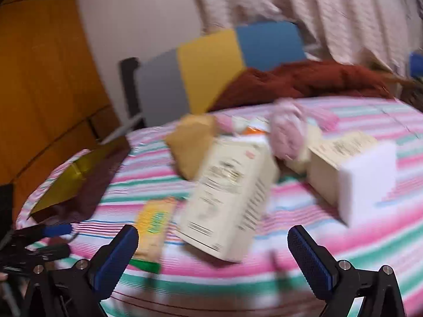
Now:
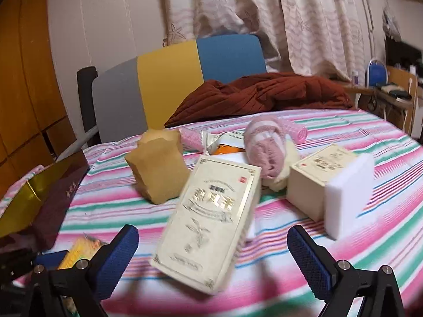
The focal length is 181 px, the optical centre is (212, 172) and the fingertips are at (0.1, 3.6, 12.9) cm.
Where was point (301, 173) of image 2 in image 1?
[319, 155]
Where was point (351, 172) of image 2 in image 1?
[367, 158]
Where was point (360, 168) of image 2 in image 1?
[379, 155]
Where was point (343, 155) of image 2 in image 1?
[364, 141]
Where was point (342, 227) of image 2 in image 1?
[355, 213]
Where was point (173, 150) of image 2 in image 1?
[208, 133]
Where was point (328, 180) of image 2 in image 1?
[342, 164]
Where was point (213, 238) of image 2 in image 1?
[224, 208]
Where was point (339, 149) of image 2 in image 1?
[362, 135]
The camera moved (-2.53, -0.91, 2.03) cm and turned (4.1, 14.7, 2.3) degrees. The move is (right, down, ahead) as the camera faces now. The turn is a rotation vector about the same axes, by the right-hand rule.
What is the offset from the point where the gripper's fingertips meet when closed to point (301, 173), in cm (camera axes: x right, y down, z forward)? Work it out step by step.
Match in image 1: (319, 155)
Lens distortion: too large to triangulate
Depth ≈ 16.9 cm
Right of the camera ≈ 9.2 cm
Down from the camera ≈ 0.1 cm
Offset = (right, down, depth) - fingertips = (9.2, 0.1, 16.9) - (0.1, 3.6, 12.9) = (9.1, -3.5, 4.0) cm
Would the fingertips close on that exact spot? no
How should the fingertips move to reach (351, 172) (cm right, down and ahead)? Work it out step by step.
Match in image 1: (367, 158)
Lens distortion: too large to triangulate
Depth ≈ 13.7 cm
Right of the camera ≈ 13.5 cm
Down from the camera ≈ 0.0 cm
Offset = (right, down, depth) - fingertips = (13.5, 0.0, 13.7) - (0.1, 3.6, 12.9) = (13.4, -3.6, 0.8) cm
Would the fingertips close on that exact spot? no
